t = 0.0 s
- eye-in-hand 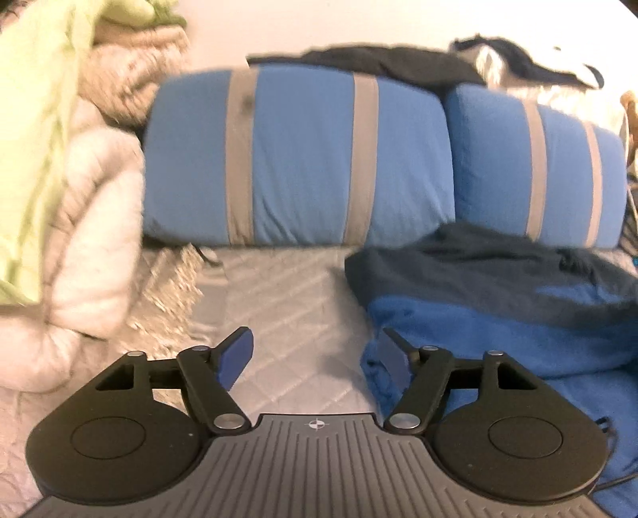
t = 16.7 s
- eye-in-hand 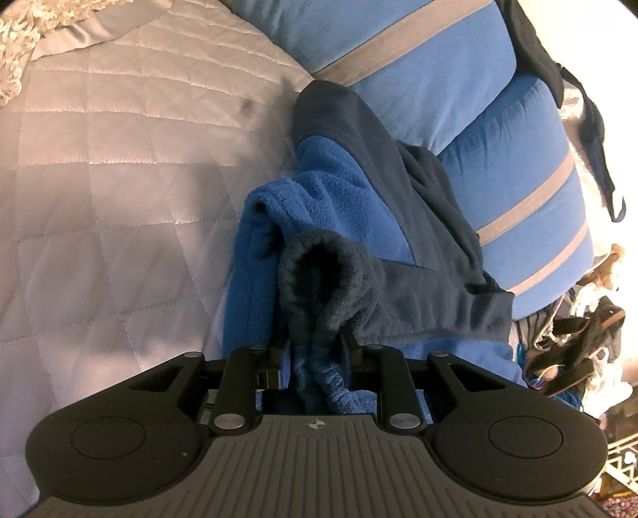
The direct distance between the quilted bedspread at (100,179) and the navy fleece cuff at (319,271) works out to 12.4 centimetres.
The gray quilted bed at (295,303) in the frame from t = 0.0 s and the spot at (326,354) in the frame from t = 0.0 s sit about 10.1 centimetres from each other.
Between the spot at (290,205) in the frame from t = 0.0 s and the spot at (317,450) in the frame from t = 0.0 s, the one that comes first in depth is the spot at (317,450) in the frame from t = 0.0 s.
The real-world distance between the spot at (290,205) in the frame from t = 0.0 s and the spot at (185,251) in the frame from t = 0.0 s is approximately 19.0 centimetres.
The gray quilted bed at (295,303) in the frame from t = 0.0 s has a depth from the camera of 41.1 centimetres.
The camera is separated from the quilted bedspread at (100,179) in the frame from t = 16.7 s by 11.6 centimetres.
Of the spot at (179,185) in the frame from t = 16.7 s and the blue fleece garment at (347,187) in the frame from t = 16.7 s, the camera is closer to the spot at (179,185) in the frame from t = 16.7 s.
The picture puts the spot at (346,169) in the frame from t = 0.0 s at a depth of 45.4 centimetres.
